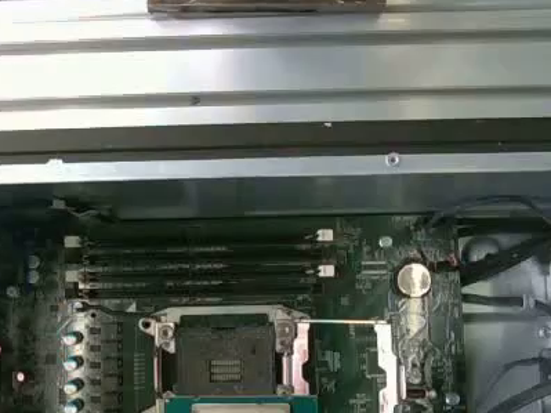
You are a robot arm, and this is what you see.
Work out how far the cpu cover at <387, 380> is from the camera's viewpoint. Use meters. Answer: Roughly 0.315 meters.
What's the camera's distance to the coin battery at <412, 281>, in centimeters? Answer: Maybe 32.5 centimeters.
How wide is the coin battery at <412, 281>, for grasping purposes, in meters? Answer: Just about 0.021 meters.
